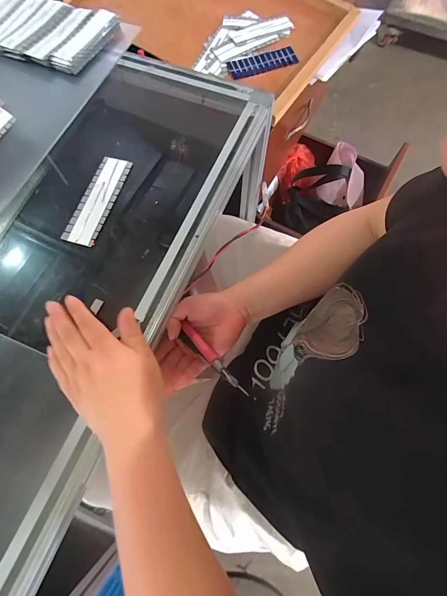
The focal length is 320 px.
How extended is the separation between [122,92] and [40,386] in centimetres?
41.1

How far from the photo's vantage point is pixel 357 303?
9.51 inches

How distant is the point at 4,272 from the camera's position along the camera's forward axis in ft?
1.171

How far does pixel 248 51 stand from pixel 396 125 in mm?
1280

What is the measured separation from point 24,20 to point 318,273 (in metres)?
0.608

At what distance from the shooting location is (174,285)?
0.360 meters

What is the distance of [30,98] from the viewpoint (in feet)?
1.434

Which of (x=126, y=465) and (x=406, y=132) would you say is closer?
(x=126, y=465)

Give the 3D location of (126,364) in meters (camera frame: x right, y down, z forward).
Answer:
(-0.083, 0.056, 0.282)

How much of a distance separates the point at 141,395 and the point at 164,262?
0.503 feet

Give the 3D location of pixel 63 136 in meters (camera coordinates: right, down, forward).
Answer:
(-0.218, -0.221, 0.425)

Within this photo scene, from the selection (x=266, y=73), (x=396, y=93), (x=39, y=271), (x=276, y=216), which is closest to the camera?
(x=39, y=271)

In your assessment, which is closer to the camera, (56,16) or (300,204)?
(56,16)

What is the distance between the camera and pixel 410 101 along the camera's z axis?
4.771ft

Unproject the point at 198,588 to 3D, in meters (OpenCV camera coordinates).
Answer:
(-0.016, 0.184, 0.219)

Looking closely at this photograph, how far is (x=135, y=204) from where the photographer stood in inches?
22.53

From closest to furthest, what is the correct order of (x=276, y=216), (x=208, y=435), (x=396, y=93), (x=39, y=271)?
(x=39, y=271), (x=208, y=435), (x=276, y=216), (x=396, y=93)

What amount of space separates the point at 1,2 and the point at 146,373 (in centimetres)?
67.0

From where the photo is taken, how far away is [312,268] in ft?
1.248

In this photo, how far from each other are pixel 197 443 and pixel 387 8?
2075 mm

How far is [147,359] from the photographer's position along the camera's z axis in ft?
0.956

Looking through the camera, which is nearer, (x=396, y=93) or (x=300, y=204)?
(x=300, y=204)

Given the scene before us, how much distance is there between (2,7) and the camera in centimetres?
49.8
